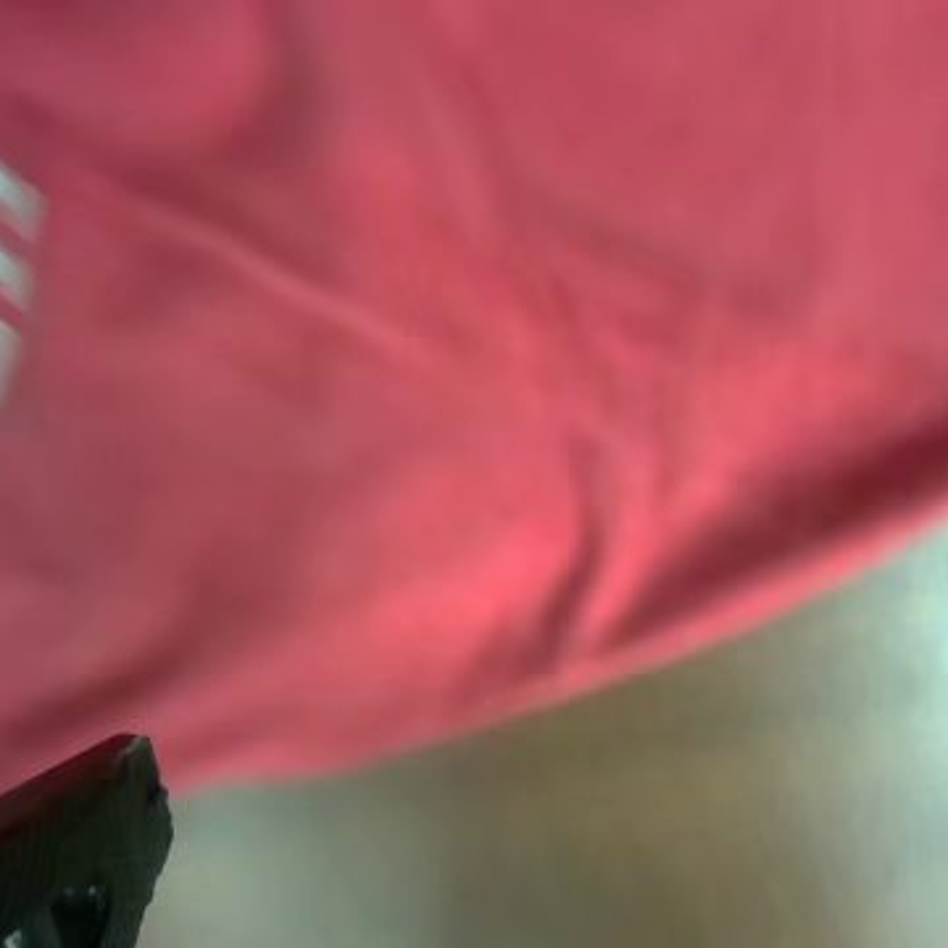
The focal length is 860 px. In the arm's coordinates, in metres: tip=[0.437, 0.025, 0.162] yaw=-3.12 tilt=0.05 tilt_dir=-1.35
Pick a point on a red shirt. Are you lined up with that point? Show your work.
Red shirt: pixel (362, 354)
Spot straight below the gripper: (570, 369)
Gap right in the picture ≈ -0.062 m
Gap up in the picture ≈ 0.004 m
Picture right, in the arm's axes = (cos(yaw), sin(yaw)) = (cos(-3.12), sin(-3.12)) = (-1.000, -0.022)
Picture up, in the arm's axes = (-sin(yaw), cos(yaw)) = (0.022, -1.000)
Move = gap right · picture right + gap up · picture up = -0.062 · (-1.000, -0.022) + 0.004 · (0.022, -1.000) = (0.062, -0.003) m
New position = tip + move = (0.437, 0.025) + (0.062, -0.003) = (0.499, 0.022) m
Length of the move = √(0.062² + (-0.003)²) = 0.062 m
Lined up (within 0.02 m)? 0.062 ≥ 0.02, so no
